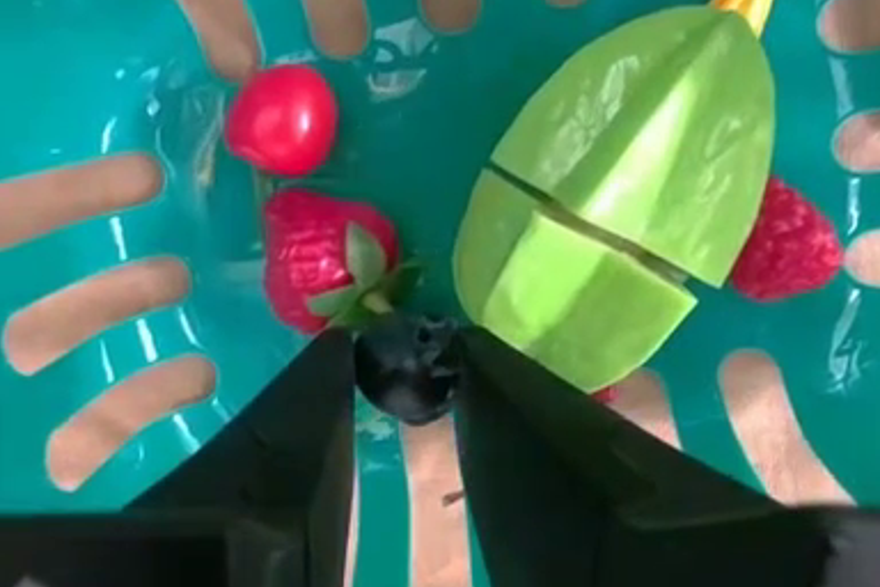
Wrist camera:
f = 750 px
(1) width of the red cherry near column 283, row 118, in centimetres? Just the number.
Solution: 2.3
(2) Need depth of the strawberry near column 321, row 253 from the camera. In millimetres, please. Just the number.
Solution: 159
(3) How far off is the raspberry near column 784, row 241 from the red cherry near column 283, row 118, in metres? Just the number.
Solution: 0.110
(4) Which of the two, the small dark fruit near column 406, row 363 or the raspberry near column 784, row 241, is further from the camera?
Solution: raspberry
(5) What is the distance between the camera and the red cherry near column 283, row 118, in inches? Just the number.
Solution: 6.2
